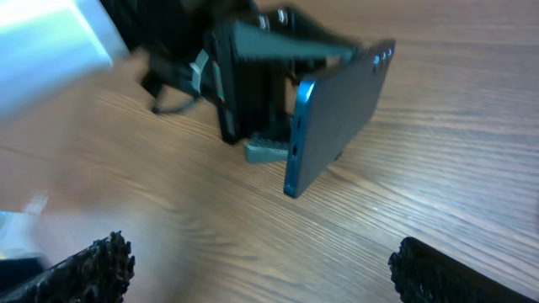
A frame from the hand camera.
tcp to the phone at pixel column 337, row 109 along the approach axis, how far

about 8.8 centimetres

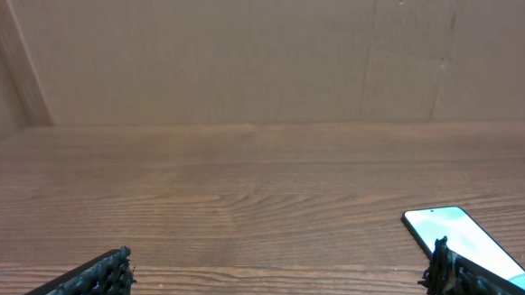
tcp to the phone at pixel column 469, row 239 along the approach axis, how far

about 17.3 centimetres

